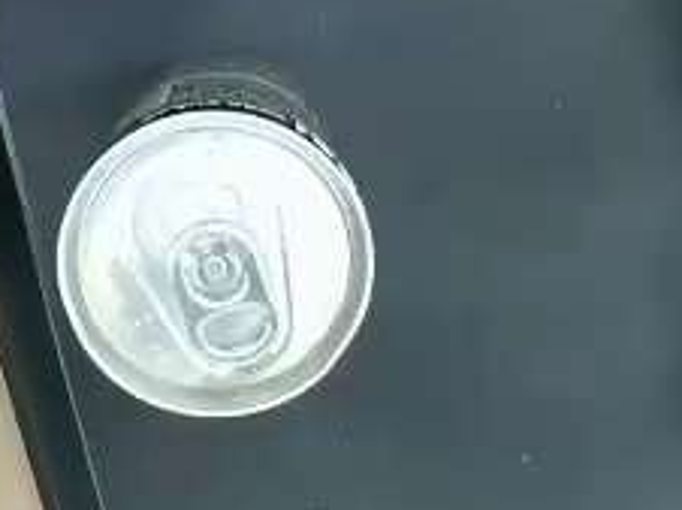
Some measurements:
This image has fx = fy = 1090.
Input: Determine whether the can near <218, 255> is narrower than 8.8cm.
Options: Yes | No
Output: Yes
